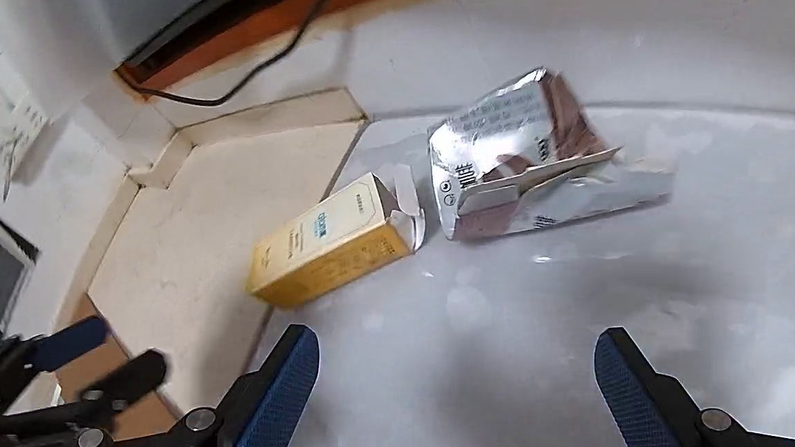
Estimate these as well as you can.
the yellow box seen at [358, 229] aperture needed	5.6 centimetres
the yellow box seen at [358, 229] z-depth	25.5 centimetres
